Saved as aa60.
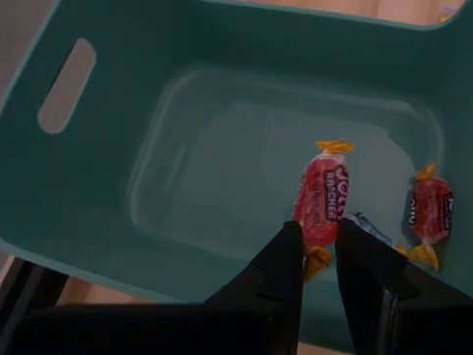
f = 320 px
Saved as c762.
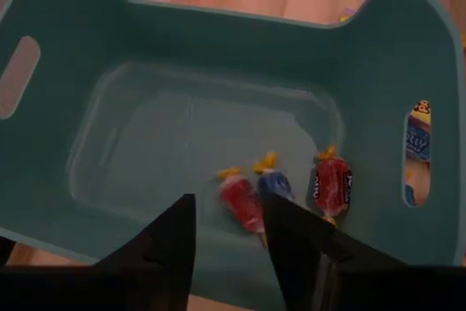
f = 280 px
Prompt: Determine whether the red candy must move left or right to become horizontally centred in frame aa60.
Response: left

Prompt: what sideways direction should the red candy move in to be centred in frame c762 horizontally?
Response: left

